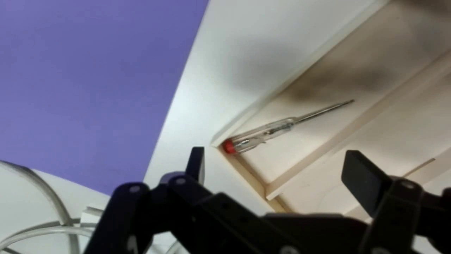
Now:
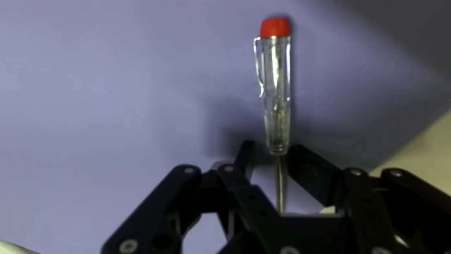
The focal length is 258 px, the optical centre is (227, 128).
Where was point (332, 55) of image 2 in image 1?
out of view
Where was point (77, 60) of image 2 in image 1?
[4, 20]
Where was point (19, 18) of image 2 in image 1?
out of view
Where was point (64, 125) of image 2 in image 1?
[11, 66]
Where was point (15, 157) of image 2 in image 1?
out of view
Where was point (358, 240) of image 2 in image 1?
on the gripper
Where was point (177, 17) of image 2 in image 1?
out of view
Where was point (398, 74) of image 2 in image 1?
out of view
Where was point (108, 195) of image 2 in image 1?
[53, 109]
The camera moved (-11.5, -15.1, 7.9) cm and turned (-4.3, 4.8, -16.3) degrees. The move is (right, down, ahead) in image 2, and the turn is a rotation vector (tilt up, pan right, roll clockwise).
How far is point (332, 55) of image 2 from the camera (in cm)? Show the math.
Same point in image 1: out of view, so can't triangulate
Estimated depth ≈ 14.6 cm
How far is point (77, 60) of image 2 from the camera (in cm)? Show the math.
Same point in image 1: (4, 20)
Lens distortion: small
With the camera's turn undone = (4, 20) rotated by (4.3, -4.8, 16.3) degrees = (0, -83)
Parallax in y = -83 - 60 = -143 px
Pixels from centre = -83 - 128 = -211 px
Depth = (focal length * move down - pixels from centre * move ahead) / parallax = (258 * (-15.1) - (-211) * 7.9) / (-143) = (-3895.8 - (-1666.9)) / (-143) = -2228.9 / (-143) = 15.6 cm
